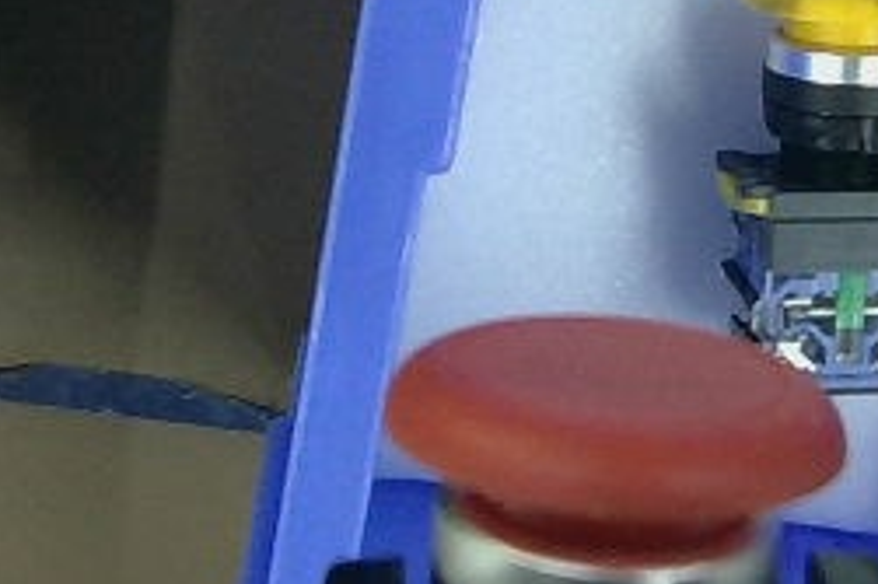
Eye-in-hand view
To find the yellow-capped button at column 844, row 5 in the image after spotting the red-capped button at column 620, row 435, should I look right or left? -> right
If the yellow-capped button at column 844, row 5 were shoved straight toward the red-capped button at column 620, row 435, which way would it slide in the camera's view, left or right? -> left
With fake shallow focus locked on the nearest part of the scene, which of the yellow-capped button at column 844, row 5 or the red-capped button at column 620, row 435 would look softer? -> the yellow-capped button
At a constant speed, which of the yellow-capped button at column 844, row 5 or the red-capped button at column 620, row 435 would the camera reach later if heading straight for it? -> the yellow-capped button
